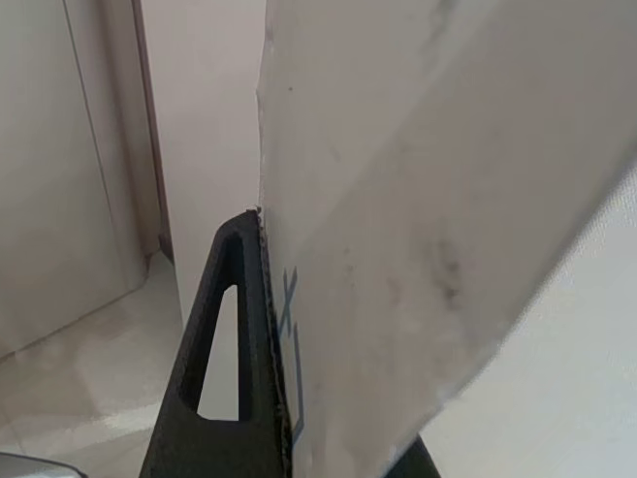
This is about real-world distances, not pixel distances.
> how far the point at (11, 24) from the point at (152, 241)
52.4 centimeters
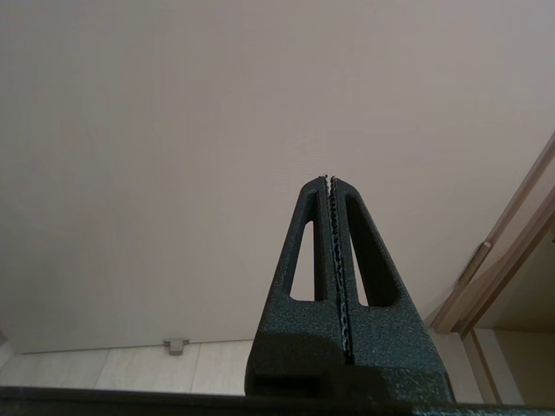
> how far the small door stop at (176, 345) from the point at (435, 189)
60.0 centimeters
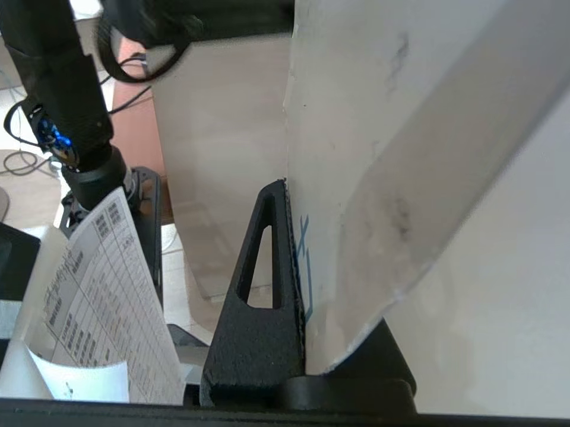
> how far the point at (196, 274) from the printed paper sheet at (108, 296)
71.6 centimeters
